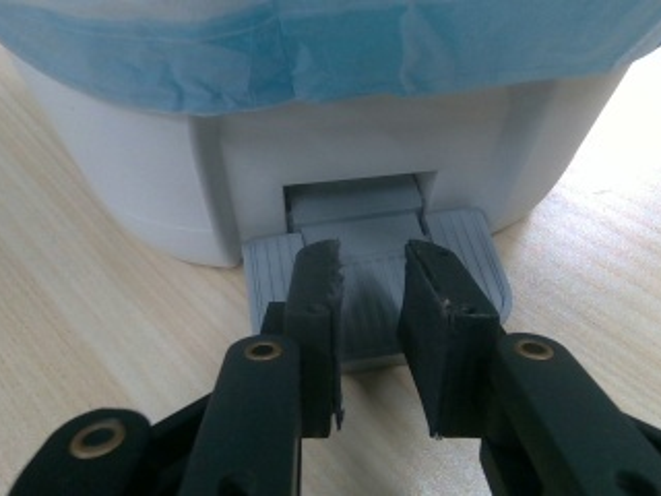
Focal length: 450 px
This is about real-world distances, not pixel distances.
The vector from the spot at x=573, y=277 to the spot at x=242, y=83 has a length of 4.6 inches.
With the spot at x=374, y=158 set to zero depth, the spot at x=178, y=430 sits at -1.9 inches.
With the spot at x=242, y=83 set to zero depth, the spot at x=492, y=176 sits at 2.0 inches.
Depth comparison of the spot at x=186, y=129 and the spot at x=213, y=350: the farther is the spot at x=213, y=350.
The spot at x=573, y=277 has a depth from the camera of 5.5 inches.
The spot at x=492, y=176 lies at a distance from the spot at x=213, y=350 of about 3.5 inches.
